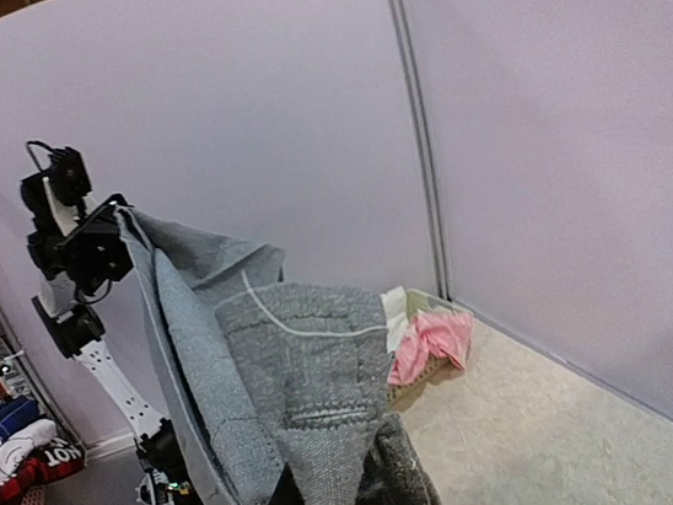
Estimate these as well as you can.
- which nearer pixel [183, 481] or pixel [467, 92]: pixel [183, 481]
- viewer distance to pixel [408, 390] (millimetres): 827
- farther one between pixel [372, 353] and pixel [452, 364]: pixel [452, 364]
